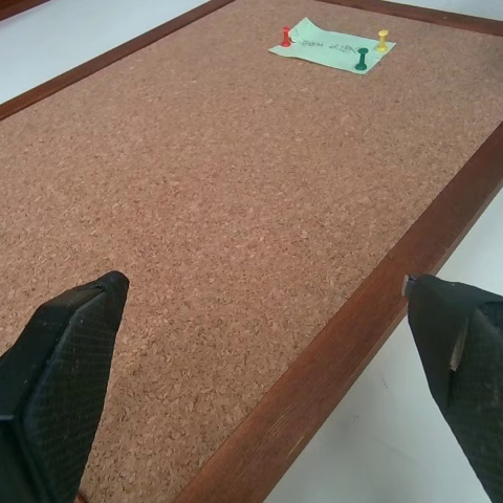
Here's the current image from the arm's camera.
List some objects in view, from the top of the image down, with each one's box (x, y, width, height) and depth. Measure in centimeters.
green paper note: [269, 18, 126, 56], 29.2 cm
yellow push pin: [375, 29, 14, 23], 28.3 cm

